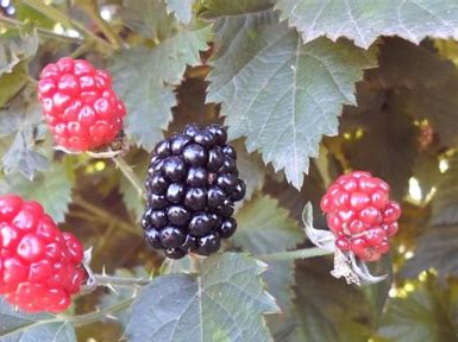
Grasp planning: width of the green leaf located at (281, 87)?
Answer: approximately 1.2 in
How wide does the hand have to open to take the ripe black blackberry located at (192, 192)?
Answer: approximately 0.7 in
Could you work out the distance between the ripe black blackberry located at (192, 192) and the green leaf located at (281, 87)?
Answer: approximately 1.7 in
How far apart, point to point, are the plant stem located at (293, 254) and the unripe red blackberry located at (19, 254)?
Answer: approximately 2.2 in
